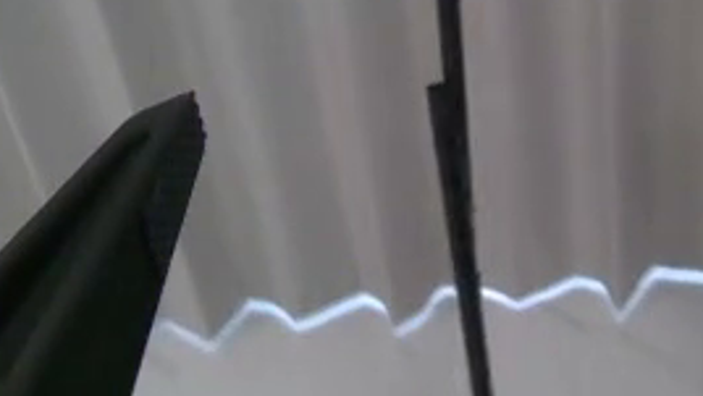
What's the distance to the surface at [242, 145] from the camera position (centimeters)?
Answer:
153.3
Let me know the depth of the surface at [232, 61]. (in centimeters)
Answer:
144.1
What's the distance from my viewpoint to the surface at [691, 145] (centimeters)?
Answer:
146.8
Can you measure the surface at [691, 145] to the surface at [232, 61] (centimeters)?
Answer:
81.9
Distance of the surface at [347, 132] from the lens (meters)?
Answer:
1.506
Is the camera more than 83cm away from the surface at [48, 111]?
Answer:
yes
